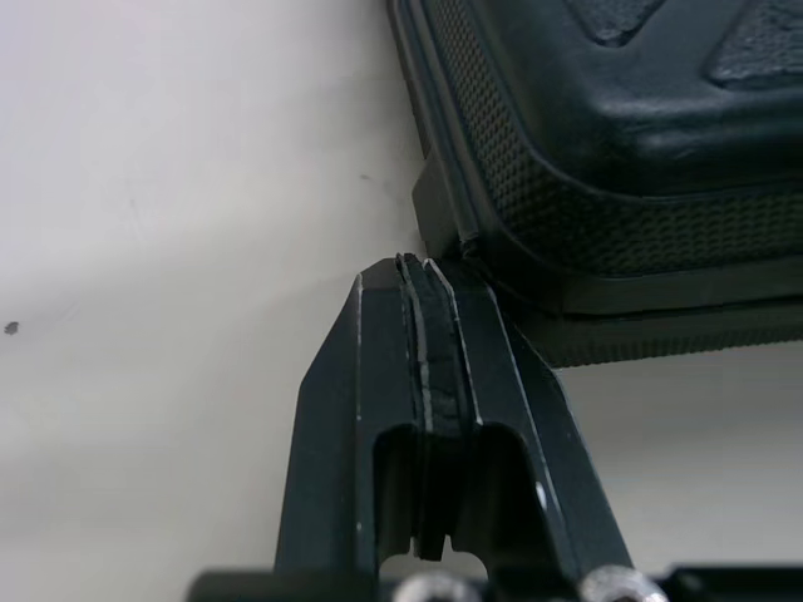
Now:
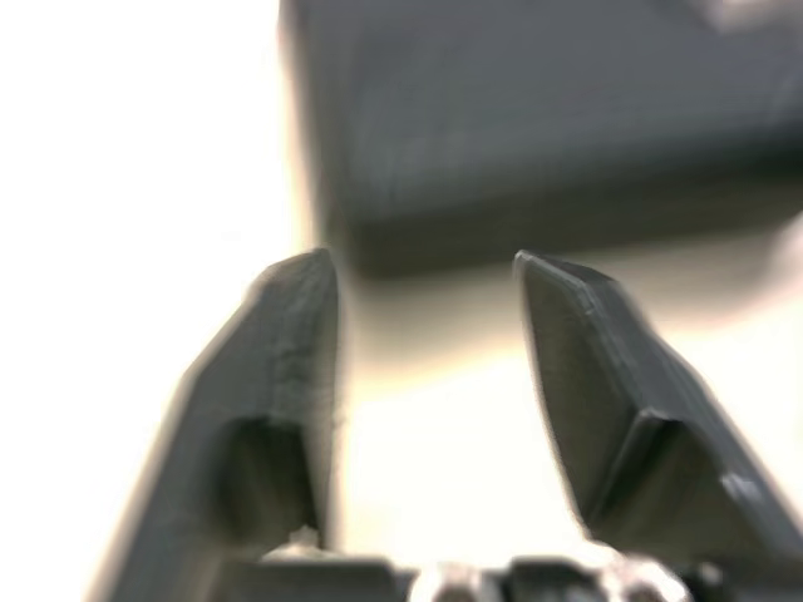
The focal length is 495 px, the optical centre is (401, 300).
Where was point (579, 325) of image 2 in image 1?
on the gripper
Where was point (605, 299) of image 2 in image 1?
on the gripper
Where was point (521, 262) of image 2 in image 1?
moved
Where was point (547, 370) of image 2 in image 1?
on the gripper
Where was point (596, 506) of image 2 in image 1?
on the gripper
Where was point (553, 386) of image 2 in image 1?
on the gripper
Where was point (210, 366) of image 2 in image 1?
on the gripper
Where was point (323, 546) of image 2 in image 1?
on the gripper
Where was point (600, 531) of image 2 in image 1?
on the gripper
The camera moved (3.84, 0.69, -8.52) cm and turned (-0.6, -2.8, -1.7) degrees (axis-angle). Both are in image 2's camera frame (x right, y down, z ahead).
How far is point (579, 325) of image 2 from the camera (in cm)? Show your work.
Same point in image 1: it moves with the camera, so can't triangulate
Estimated depth ≈ 6.9 cm
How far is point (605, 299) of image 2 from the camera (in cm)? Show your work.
Same point in image 1: it moves with the camera, so can't triangulate
Estimated depth ≈ 6.9 cm
